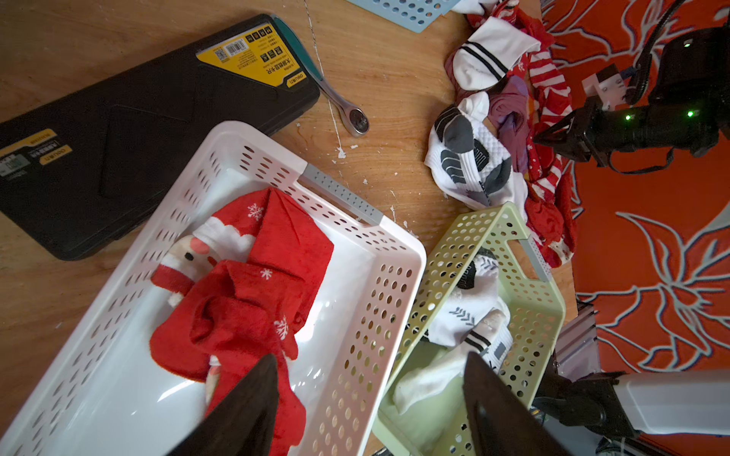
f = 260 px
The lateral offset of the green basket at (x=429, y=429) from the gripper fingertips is 0.083 m to the right.
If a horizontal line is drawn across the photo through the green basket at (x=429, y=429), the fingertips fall above it.
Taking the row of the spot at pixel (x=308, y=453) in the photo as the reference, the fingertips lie above it.
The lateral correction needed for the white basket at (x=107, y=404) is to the left.
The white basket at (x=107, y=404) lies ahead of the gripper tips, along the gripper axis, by 0.053 m.
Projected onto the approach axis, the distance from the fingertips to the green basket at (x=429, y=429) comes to 0.128 m.
